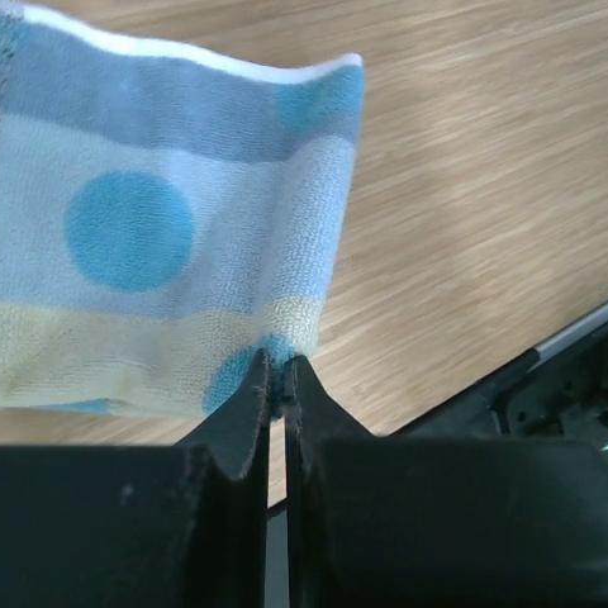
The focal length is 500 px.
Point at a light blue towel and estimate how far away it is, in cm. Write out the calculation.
Pixel: (117, 205)
Edges: (108, 411), (125, 37)
Span in the image = √((125 - 108)² + (411 - 37)²) = 374 px
True span ≈ 13.8 cm
Depth = focal length · true span / span in the image = 500 · 13.8 / 374 = 18.4 cm
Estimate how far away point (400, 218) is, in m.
0.245
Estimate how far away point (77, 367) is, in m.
0.174
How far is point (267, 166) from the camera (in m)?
0.192
